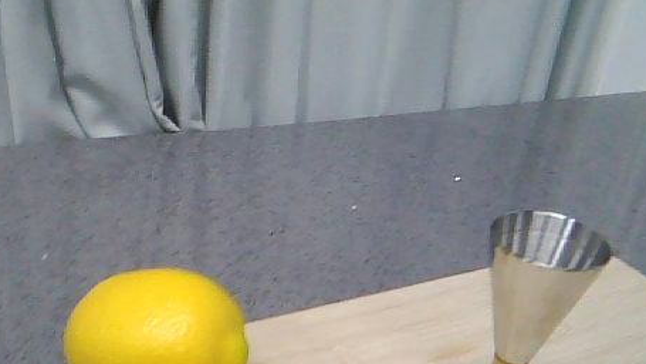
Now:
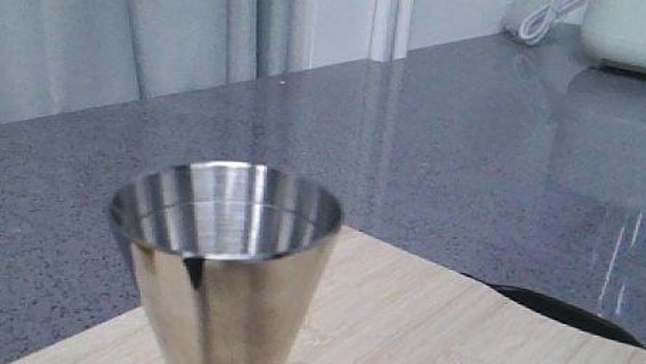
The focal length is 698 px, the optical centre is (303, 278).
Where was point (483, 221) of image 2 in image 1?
out of view
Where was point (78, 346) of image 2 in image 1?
[402, 295]
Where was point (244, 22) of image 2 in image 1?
[545, 51]
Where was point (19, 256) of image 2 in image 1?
[356, 226]
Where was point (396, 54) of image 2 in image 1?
out of view
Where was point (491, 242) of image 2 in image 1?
out of view
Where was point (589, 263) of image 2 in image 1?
out of view
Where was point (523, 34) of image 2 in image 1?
out of view
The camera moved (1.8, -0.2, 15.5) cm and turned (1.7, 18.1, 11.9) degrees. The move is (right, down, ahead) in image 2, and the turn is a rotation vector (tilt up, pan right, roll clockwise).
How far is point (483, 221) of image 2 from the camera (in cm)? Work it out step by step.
In image 1: out of view, so can't triangulate
Estimated depth: about 47.9 cm
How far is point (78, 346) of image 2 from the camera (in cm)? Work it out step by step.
In image 1: (402, 295)
Lens distortion: small
With the camera's turn undone = (402, 295) rotated by (-1.7, -18.1, -11.9) degrees = (185, 318)
Shift in x = 185 - 78 = 107 px
Pixels from centre = 185 - 303 = -118 px
Depth = (focal length * move right - pixels from centre * move ahead) / shift = (698 * 1.8 - (-118) * 15.5) / 107 = (1256.4 - (-1829)) / 107 = 3085.4 / 107 = 28.8 cm
